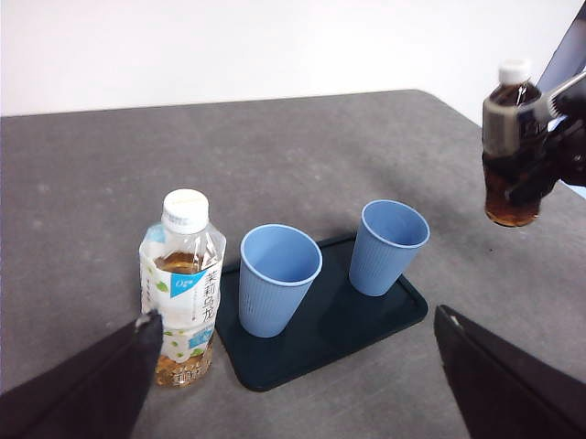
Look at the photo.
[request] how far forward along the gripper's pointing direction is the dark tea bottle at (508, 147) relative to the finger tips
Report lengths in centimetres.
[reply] Still 34.2 cm.
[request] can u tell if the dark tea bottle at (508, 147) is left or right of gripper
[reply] Going by the photo, right.
